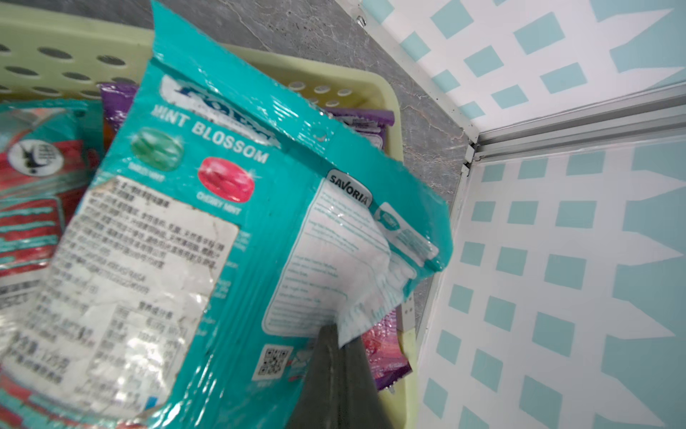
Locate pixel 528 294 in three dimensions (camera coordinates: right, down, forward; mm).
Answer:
(216, 92, 271)

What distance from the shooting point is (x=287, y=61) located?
114mm

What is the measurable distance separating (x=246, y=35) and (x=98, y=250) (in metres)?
0.175

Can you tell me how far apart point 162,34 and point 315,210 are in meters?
0.071

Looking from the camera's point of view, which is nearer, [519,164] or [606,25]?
[606,25]

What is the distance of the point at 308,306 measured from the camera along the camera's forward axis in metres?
0.087

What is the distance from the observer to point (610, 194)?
24.8cm

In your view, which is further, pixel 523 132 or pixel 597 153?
pixel 523 132

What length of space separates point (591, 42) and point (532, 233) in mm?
185

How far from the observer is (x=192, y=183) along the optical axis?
0.077 metres

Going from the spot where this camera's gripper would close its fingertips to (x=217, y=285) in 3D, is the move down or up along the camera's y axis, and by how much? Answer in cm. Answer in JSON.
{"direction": "up", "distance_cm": 2.7}

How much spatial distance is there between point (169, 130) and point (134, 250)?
36 mm

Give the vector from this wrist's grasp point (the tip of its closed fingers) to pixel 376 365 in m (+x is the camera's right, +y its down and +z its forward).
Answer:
(0.021, 0.031, 0.038)

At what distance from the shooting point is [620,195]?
0.242m

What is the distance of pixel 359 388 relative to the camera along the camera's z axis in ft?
0.207

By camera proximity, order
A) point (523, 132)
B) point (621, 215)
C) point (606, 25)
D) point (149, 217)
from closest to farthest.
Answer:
point (149, 217), point (606, 25), point (621, 215), point (523, 132)

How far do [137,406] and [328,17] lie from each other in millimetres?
264

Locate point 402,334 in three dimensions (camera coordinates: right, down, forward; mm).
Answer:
(41, 73, 150)

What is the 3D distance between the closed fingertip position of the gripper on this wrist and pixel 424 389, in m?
0.309

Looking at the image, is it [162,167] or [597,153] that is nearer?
[162,167]

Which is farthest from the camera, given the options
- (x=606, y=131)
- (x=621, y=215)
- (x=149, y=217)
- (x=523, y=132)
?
(x=523, y=132)

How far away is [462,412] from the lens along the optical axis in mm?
276

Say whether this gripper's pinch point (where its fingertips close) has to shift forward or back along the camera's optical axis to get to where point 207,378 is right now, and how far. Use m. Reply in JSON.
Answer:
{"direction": "back", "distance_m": 0.019}

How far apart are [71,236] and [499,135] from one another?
1.400 feet

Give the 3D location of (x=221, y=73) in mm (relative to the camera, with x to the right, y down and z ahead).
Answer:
(-38, -42, 80)

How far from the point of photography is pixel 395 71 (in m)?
0.255

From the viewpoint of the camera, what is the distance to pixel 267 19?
0.624 ft
